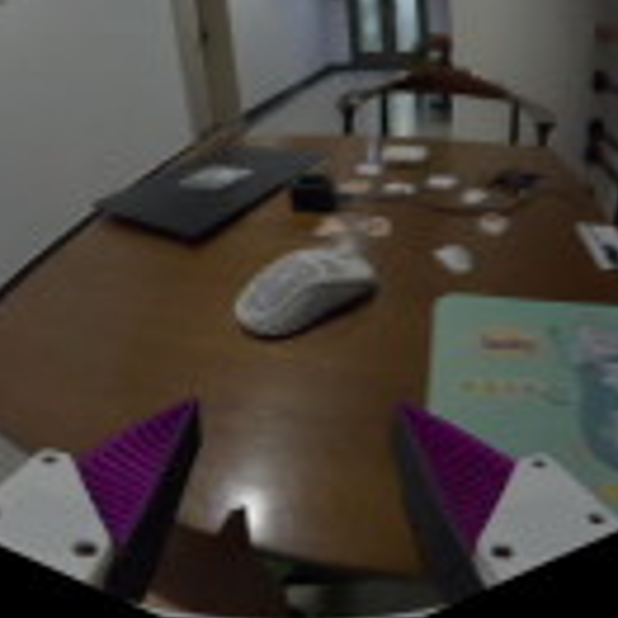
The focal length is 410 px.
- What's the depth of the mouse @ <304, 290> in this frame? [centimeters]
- ~32.0 cm
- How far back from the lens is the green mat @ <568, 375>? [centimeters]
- ~25.6 cm
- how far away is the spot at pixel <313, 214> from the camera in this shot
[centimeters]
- ~47.6 cm
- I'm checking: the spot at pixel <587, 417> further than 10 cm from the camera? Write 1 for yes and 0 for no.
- 1
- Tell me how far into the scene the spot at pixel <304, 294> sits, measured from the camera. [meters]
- ~0.320 m
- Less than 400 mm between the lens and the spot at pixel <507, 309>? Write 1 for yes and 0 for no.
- 1
